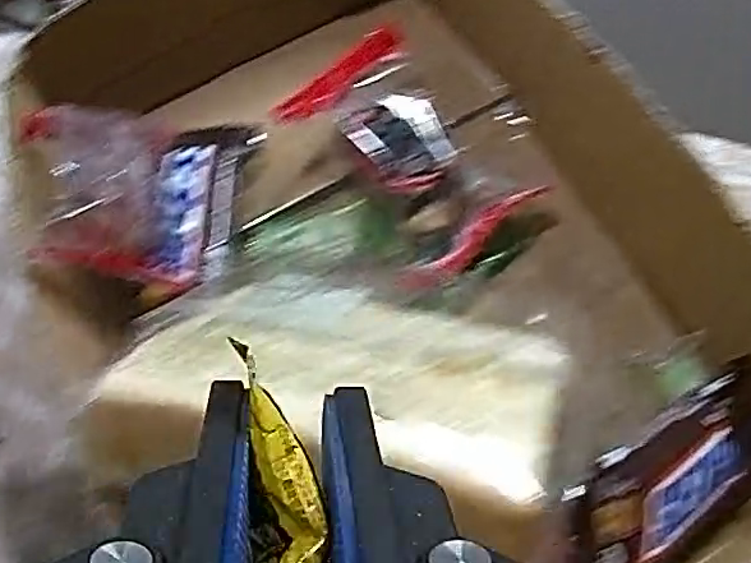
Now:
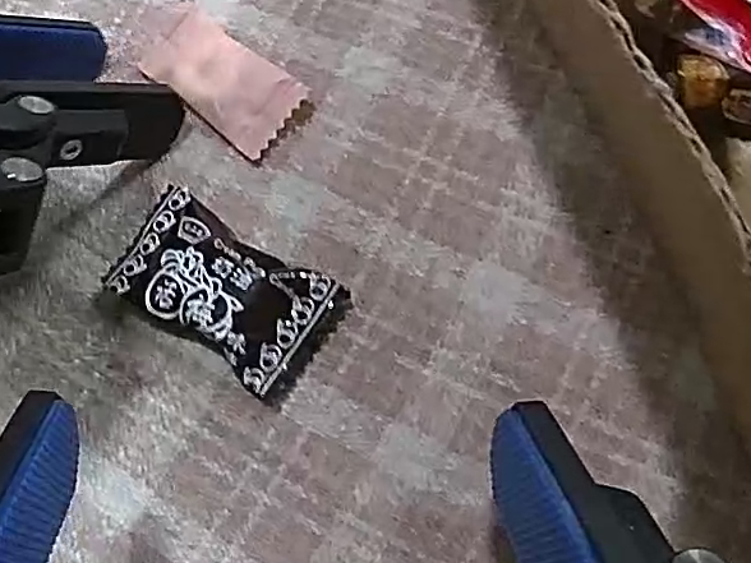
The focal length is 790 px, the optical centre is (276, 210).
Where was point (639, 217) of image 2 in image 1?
hidden
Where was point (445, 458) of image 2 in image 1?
[43, 526]
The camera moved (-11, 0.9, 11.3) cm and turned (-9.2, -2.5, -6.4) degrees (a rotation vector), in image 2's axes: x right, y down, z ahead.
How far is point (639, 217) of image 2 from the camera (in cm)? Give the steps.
Match in image 1: hidden, so can't triangulate
Depth ≈ 15.7 cm
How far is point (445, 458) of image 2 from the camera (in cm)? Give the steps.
Match in image 1: (43, 526)
Lens distortion: too large to triangulate
Depth ≈ 14.8 cm
